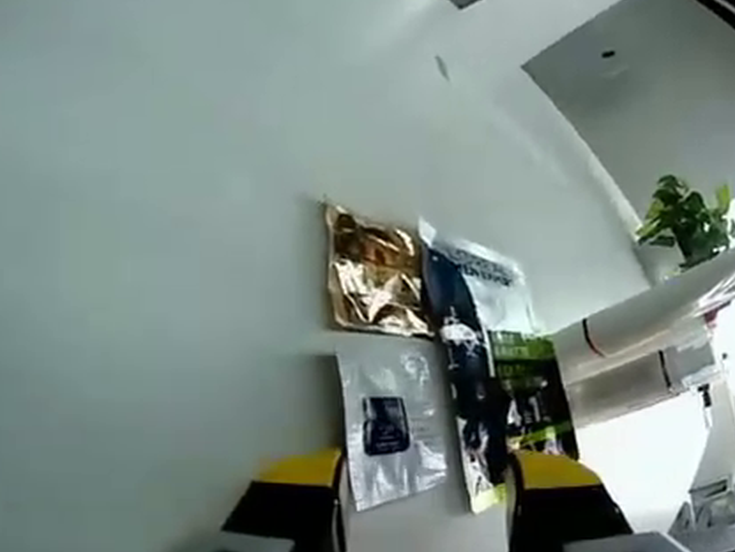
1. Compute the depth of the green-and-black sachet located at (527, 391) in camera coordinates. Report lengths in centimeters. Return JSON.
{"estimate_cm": 20.5}
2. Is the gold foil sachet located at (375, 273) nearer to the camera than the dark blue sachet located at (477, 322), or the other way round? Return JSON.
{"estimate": "gold foil sachet"}
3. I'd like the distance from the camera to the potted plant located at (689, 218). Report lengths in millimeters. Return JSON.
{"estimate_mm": 723}
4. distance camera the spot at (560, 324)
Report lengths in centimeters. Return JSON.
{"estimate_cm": 28.6}
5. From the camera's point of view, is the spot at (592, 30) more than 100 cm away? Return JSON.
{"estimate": true}
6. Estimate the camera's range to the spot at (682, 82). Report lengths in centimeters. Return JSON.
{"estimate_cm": 187.0}
